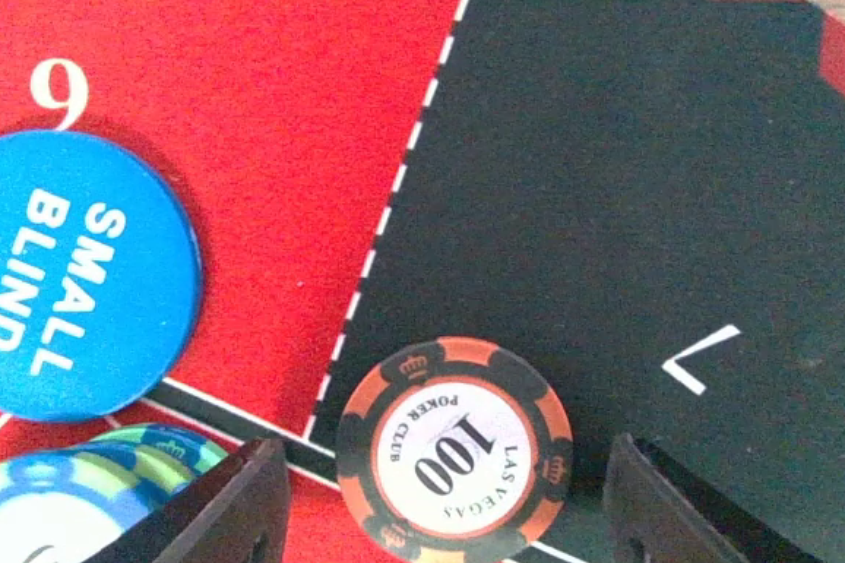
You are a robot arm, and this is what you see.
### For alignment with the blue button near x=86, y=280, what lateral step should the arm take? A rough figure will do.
Left: 6 cm.

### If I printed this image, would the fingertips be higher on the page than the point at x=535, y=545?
Yes.

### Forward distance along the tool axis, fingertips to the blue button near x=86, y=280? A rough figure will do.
1 cm.

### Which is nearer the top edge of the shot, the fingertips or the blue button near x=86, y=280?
The blue button near x=86, y=280.

